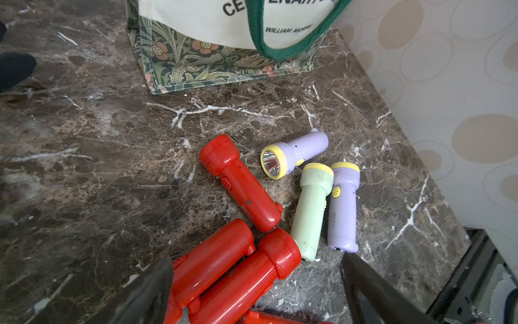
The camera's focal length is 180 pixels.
**To point my fingers straight at the green handle at x=279, y=54, up or down in my image?**
Up

**does the gripper's pointing line pass within 0.02 m of the red flashlight at x=220, y=154
Reply YES or NO.**
NO

**how far away is the lilac flashlight at x=340, y=228 from the camera in this shot**
0.247 m

**gripper has to go right for the pale green flashlight at x=317, y=173? Reply YES or NO.**
YES

**If the gripper moves 0.3 m in the direction it points, is it still short of the green handle at x=279, y=54, or not? Reply YES or NO.**
NO

